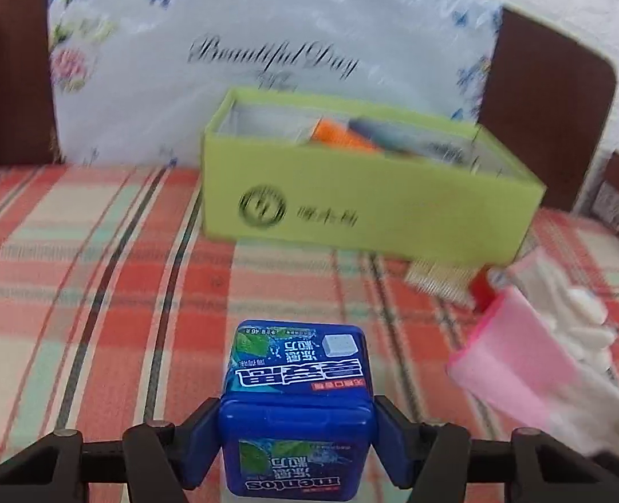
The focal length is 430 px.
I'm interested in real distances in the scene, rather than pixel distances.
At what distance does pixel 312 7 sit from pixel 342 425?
0.395 meters

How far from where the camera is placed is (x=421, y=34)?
1.326ft

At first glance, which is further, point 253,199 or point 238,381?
point 253,199

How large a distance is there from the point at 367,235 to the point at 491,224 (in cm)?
10.6

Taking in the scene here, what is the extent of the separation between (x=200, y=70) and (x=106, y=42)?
0.106 meters

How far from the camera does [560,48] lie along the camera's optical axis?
416mm

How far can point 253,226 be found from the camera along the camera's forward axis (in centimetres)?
33.3

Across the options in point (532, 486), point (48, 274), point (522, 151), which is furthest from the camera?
point (522, 151)

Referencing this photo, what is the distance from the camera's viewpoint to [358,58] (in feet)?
1.362

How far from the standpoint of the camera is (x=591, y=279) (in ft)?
1.304

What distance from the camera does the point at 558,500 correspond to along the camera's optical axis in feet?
0.190

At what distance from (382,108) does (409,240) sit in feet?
0.549

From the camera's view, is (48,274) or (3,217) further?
(3,217)

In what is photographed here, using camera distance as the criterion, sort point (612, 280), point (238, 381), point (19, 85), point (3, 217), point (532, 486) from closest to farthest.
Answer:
point (532, 486) → point (238, 381) → point (3, 217) → point (19, 85) → point (612, 280)

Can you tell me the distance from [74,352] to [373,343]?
19.4cm

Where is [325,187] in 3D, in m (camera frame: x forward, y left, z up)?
(0.315, -0.012, 0.048)

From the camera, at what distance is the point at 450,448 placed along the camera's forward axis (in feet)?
0.280

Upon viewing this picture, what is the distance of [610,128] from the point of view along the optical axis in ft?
1.642

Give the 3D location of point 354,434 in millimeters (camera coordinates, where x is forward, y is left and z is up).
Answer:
(124, -14, -57)

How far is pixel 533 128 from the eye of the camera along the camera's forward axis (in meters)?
0.475

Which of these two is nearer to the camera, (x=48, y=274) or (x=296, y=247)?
(x=48, y=274)

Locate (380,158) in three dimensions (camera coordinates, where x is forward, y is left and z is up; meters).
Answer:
(0.301, -0.051, 0.068)

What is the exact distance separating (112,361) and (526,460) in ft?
0.749
